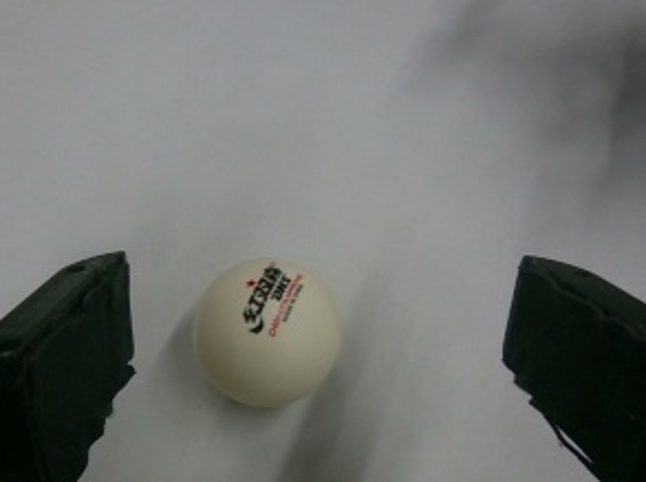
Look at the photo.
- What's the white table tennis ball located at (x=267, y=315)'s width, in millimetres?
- 38 millimetres
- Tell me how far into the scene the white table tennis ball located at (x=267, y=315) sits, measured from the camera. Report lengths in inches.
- 4.5 inches
